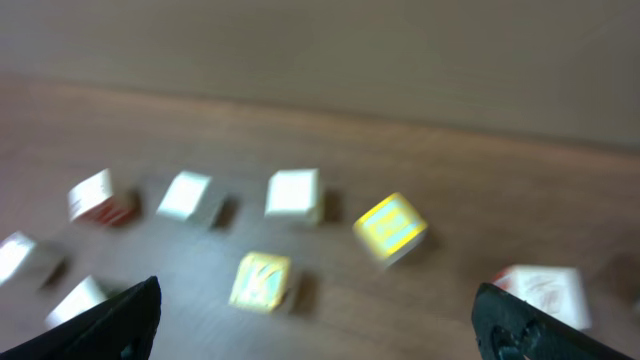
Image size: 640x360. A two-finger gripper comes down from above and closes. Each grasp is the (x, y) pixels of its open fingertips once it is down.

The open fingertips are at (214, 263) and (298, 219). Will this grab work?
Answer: No

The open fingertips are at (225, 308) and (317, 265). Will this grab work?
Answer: Yes

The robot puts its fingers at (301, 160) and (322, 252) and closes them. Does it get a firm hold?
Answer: Yes

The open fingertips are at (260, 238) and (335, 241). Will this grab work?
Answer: No

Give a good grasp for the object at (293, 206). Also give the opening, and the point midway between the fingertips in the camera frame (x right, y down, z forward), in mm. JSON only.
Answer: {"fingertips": [[265, 205], [337, 203]], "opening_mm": 56, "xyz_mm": [-13, 19, 244]}

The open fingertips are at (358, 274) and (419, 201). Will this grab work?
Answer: Yes

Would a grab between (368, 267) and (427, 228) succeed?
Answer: Yes

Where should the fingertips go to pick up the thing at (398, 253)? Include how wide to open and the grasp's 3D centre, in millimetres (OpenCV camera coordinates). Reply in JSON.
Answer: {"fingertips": [[358, 260], [419, 214]], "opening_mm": 52, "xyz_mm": [49, 39, 220]}

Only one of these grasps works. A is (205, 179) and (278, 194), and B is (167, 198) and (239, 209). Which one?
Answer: B

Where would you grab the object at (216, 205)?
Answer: [[182, 239], [220, 174]]

